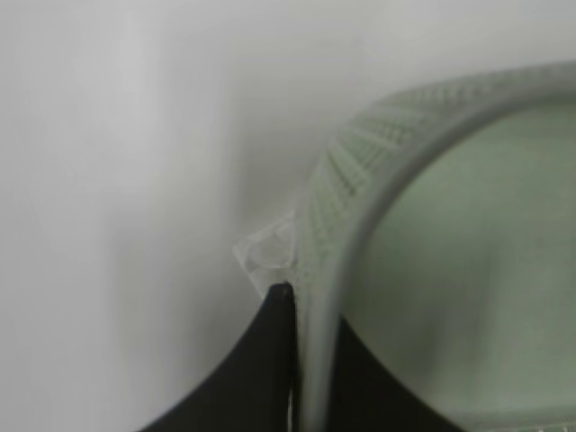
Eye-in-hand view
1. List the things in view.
A pale green object with a rounded, ridged rim, a small clear or whitish piece, dark gripper fingers and a pale grey-white surface.
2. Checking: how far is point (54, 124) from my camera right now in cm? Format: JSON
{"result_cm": 16.7}
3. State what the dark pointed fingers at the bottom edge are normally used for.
Gripping and picking things up
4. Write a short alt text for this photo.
A blurry close-up of a pale green, ridged-rim object above a whitish surface, with dark gripper fingers at the bottom.
